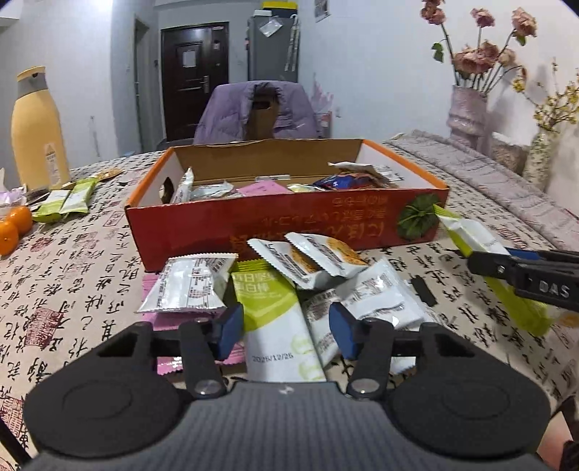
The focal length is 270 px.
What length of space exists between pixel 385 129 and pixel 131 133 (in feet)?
9.057

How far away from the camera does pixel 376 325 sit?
95mm

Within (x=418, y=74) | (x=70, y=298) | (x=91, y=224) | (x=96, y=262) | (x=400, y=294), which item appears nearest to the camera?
(x=400, y=294)

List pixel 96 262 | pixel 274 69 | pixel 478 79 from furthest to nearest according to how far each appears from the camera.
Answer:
pixel 274 69
pixel 478 79
pixel 96 262

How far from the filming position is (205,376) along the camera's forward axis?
63 mm

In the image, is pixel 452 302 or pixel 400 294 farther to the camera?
pixel 452 302

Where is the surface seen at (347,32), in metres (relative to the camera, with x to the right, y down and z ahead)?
(0.414, -1.457, 1.439)

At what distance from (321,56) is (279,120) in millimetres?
1344

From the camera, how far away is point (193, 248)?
0.229 m

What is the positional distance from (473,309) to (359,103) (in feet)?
5.455

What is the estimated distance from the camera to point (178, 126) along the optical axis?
160.67 inches

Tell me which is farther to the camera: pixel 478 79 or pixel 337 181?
pixel 478 79

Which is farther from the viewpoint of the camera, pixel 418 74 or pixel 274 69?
pixel 274 69

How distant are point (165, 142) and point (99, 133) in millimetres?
2129

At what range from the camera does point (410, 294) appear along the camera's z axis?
0.163 meters

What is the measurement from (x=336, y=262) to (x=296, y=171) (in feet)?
0.915

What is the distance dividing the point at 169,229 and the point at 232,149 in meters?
0.230

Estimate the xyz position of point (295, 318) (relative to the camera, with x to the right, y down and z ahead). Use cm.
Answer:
(0.5, 4.9, 17.0)

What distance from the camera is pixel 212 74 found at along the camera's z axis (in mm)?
3773

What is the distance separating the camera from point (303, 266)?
204 millimetres

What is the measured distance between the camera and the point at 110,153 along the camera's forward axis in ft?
7.198

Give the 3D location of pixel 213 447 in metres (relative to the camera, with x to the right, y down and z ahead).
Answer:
(-0.014, 0.039, 0.039)

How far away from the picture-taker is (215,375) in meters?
0.064
